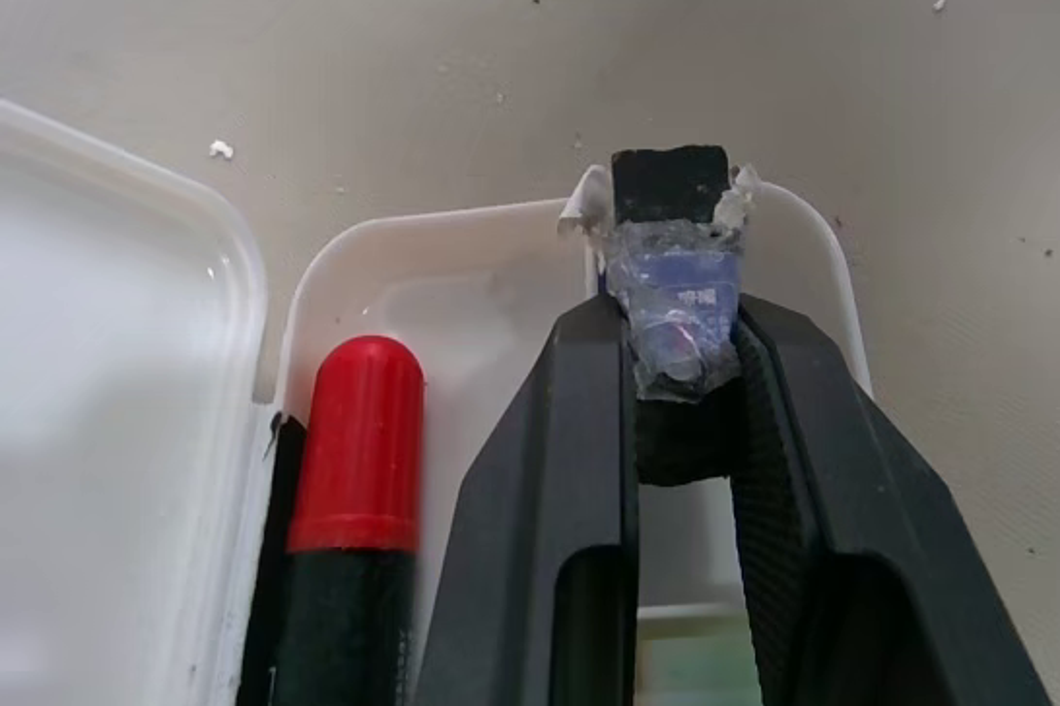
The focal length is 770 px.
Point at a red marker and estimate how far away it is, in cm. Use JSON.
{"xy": [342, 654], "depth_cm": 9.6}
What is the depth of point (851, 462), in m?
0.07
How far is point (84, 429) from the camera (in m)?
0.11
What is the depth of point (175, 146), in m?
0.15
